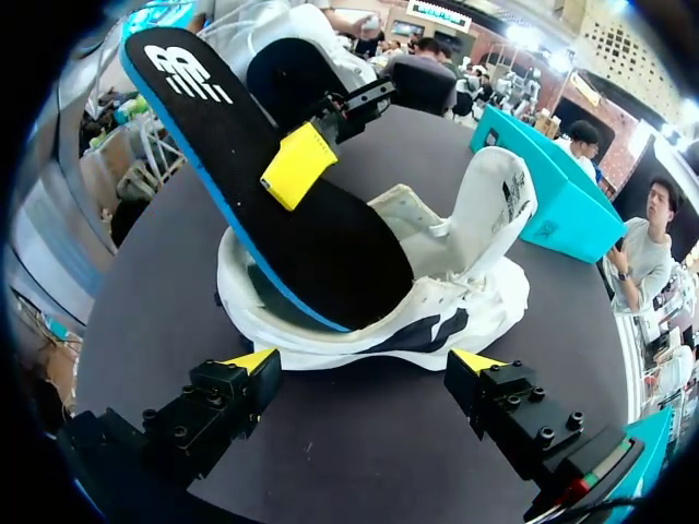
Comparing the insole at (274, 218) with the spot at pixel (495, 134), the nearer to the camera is the insole at (274, 218).
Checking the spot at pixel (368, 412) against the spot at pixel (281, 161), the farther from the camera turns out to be the spot at pixel (368, 412).
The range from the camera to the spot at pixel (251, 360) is 8.5 centimetres.
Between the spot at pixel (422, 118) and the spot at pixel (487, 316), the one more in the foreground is the spot at pixel (487, 316).
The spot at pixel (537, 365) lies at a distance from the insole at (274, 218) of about 31.1 centimetres.
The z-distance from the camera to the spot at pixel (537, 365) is 20.6 centimetres.
